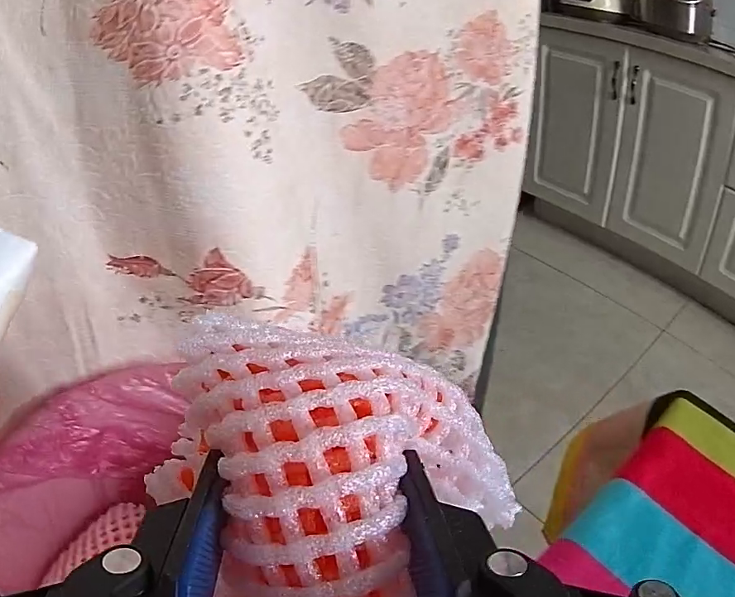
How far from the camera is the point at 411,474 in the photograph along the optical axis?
0.094m

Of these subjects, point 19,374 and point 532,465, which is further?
point 532,465

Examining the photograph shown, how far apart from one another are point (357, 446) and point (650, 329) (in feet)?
5.089

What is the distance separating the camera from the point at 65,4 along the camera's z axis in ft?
0.639

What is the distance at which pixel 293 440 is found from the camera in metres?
0.095

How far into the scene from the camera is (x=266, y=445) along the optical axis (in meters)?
0.095

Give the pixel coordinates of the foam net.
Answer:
(326, 457)

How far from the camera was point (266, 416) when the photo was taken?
98 mm

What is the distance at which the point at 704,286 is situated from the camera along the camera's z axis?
1.413m

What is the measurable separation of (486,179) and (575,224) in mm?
1485

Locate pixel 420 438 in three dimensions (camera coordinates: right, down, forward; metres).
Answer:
(0.011, 0.029, 0.104)

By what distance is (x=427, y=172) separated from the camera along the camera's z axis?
0.409 m

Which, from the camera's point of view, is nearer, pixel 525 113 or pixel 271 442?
pixel 271 442

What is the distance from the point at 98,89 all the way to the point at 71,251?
3.90 inches

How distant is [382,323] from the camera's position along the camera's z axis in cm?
47.1

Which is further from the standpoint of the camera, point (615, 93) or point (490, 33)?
point (615, 93)

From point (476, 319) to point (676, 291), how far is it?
4.435 feet

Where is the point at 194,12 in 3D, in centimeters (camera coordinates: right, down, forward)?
(-8.1, -14.5, 21.6)
